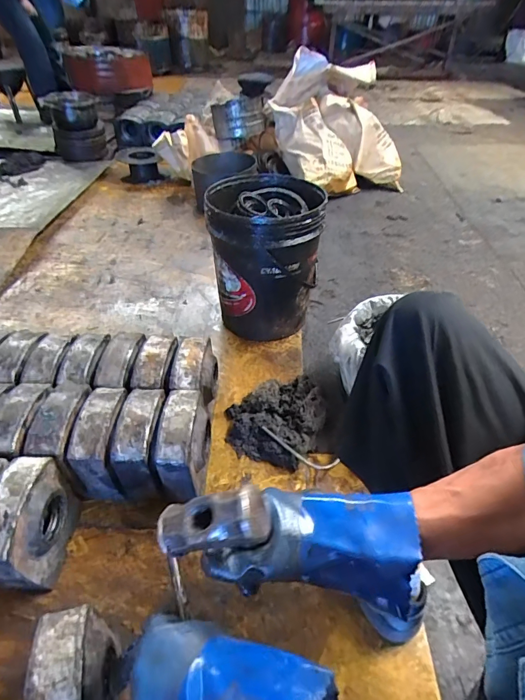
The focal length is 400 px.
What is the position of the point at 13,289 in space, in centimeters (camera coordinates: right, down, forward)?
(-85.7, -20.9, 136.4)

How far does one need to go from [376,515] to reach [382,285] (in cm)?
115.6

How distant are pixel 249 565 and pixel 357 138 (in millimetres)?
2328

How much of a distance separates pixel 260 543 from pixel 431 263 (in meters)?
1.45

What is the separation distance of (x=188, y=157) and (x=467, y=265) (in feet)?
6.06

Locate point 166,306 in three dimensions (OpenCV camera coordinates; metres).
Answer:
(-0.313, -0.143, 1.294)

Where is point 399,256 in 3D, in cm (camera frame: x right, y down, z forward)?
(55.9, -38.2, 161.1)

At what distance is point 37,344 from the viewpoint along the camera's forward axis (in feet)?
2.85

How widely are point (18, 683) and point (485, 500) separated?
2.358 feet

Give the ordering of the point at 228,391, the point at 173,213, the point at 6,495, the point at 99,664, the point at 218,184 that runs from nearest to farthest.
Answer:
the point at 99,664, the point at 6,495, the point at 228,391, the point at 218,184, the point at 173,213

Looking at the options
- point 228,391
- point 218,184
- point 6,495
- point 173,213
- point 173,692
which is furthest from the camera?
point 173,213

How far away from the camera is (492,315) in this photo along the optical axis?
1311 mm

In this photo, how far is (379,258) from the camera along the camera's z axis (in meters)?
1.60

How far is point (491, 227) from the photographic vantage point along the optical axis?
1.83 metres

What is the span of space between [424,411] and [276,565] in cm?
24.4

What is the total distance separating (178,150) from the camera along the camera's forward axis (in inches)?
97.10

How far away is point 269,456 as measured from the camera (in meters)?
0.86

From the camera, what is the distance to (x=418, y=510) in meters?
0.39

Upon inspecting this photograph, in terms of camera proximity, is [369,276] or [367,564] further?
[369,276]

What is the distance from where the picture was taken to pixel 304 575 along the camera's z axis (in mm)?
379

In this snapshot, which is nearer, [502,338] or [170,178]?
[502,338]

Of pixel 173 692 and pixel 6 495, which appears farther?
pixel 6 495

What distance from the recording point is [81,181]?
2.36 m
